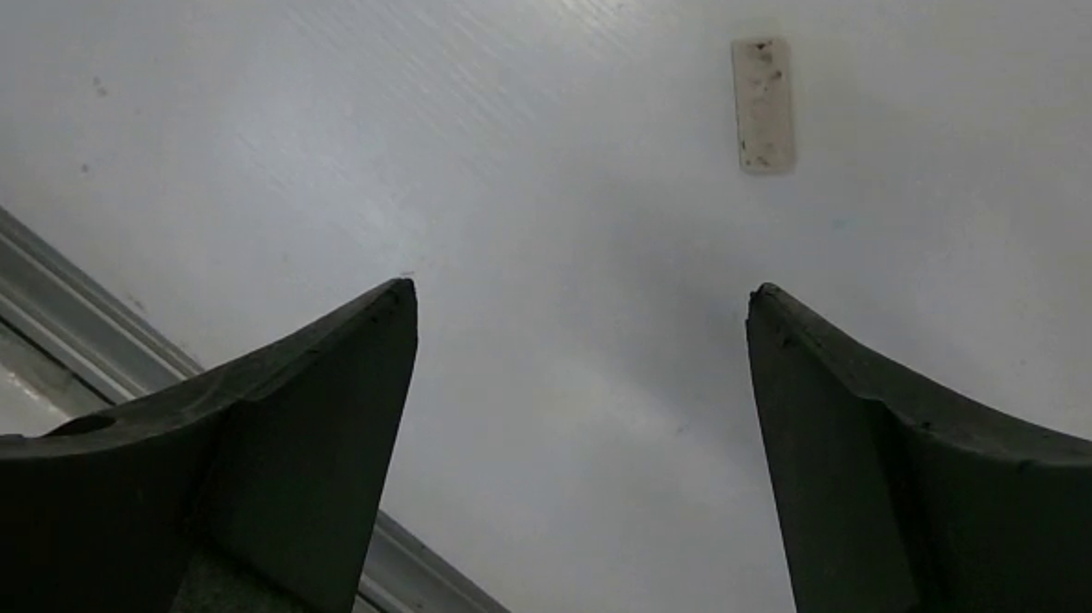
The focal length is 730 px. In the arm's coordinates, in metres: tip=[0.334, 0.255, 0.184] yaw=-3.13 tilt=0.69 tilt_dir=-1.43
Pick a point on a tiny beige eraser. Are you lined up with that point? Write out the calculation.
Tiny beige eraser: pixel (758, 58)
Spot straight below the gripper: (638, 178)
Offset right in the picture ≈ 0.048 m
Offset up in the picture ≈ 0.051 m
Picture right, in the arm's axes = (cos(yaw), sin(yaw)) = (cos(-3.13), sin(-3.13)) = (-1.000, -0.012)
Picture up, in the arm's axes = (-sin(yaw), cos(yaw)) = (0.012, -1.000)
Move = offset right · picture right + offset up · picture up = 0.048 · (-1.000, -0.012) + 0.051 · (0.012, -1.000) = (-0.047, -0.052) m
Target = tip + move = (0.334, 0.255) + (-0.047, -0.052) = (0.287, 0.203) m
Distance to move = √((-0.047)² + (-0.052)²) = 0.070 m
Lined up (within 0.02 m)? 0.070 ≥ 0.02, so no
